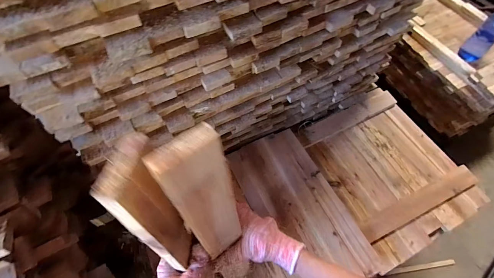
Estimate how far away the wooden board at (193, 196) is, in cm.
31.1
